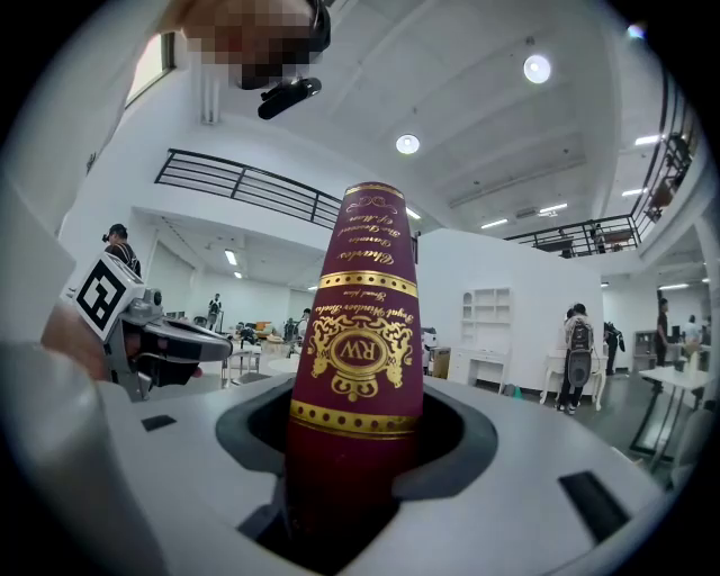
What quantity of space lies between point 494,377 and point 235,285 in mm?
8340

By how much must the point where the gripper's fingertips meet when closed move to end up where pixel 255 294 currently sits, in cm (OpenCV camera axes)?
(-415.5, 11.6, 626.9)

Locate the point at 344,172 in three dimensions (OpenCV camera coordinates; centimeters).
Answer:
(-29.8, -282.4, 359.5)

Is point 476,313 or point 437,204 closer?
point 476,313

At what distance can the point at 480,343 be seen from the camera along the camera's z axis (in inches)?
103.20

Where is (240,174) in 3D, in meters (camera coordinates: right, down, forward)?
(-1.971, -1.943, 2.193)

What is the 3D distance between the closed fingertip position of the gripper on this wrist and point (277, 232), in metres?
2.889

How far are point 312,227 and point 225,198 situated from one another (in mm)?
1525

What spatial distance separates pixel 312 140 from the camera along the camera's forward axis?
2994mm

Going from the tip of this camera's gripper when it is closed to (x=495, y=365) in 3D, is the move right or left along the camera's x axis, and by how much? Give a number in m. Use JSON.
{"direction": "right", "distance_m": 2.439}

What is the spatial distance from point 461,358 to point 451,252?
224.9cm

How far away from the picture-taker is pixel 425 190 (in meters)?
4.889

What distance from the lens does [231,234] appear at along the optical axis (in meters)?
2.860

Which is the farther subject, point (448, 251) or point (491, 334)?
point (448, 251)

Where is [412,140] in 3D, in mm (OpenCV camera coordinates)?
(1127, -3072, 2708)

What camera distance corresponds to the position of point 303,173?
3090 mm

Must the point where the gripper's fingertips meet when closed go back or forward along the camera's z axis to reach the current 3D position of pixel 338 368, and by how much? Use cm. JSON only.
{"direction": "back", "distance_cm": 3.1}

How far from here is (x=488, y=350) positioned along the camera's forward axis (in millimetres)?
2476

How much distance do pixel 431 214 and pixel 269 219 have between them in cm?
488.7

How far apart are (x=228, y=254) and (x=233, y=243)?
0.268 metres

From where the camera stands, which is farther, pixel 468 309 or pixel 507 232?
pixel 507 232

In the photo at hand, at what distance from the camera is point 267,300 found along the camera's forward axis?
660.5 cm

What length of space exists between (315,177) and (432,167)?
3459 millimetres

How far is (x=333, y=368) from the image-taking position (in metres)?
0.076

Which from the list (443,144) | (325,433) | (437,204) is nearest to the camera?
(325,433)

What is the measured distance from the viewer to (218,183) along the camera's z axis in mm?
2117

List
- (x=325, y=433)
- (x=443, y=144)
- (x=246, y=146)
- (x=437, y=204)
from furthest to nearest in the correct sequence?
(x=437, y=204), (x=443, y=144), (x=246, y=146), (x=325, y=433)
